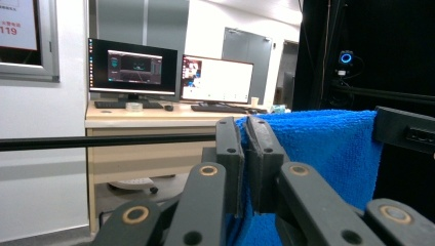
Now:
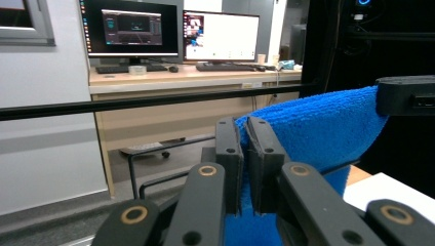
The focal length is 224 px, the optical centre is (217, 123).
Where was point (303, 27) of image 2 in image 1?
[293, 75]
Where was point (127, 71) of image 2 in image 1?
[124, 107]
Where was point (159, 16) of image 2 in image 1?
[160, 59]
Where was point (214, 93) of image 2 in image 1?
[204, 135]
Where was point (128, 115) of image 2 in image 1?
[120, 149]
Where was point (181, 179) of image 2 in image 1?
hidden
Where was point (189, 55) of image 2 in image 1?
[185, 95]
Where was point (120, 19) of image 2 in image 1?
[124, 60]
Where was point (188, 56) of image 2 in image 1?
[184, 96]
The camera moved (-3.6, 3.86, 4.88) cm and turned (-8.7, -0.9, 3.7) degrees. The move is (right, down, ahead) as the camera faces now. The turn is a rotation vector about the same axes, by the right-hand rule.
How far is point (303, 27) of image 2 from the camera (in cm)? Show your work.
Match in image 1: (293, 75)
Lens distortion: small
With the camera's turn undone = (293, 75) rotated by (8.7, 0.9, -3.7) degrees = (296, 32)
Shift in x = 296 - 303 = -7 px, too small to triangulate
Estimated depth ≈ 223.3 cm
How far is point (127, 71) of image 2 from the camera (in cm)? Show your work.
Match in image 1: (124, 107)
Lens distortion: small
With the camera's turn undone = (124, 107) rotated by (8.7, 0.9, -3.7) degrees = (124, 78)
Shift in y = 78 - 71 = 7 px, too small to triangulate
Estimated depth ≈ 138.3 cm
